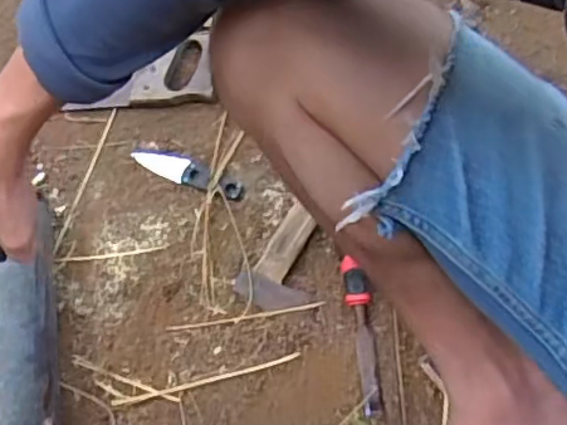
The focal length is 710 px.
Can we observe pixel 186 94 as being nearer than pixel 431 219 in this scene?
No

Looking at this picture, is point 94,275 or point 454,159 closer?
point 454,159

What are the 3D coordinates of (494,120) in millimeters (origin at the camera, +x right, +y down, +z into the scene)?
(138, -61, 478)

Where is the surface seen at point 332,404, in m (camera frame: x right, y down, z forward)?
(0.049, 0.197, 0.745)

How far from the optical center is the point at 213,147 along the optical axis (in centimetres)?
87.7

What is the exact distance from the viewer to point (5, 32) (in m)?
0.99

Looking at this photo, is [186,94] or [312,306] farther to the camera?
[186,94]

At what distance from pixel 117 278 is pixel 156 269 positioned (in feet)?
0.15

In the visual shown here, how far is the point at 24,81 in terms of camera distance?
43.7cm

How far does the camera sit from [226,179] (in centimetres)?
86.6

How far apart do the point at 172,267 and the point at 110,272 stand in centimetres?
7.4

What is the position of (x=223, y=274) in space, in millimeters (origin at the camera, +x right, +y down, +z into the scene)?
(-70, 71, 813)

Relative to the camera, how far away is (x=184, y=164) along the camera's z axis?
87.3cm

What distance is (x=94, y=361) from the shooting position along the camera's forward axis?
76.4cm

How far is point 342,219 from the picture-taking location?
495mm

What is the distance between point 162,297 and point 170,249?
0.189ft

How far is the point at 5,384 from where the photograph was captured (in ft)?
2.16

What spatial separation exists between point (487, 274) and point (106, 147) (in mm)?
544

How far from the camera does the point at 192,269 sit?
0.82 meters

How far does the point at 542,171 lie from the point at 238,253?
411mm

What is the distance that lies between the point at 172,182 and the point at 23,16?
452 millimetres

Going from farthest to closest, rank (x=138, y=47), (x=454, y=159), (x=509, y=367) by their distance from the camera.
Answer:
(x=509, y=367), (x=454, y=159), (x=138, y=47)

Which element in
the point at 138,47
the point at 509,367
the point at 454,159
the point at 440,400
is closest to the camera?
the point at 138,47
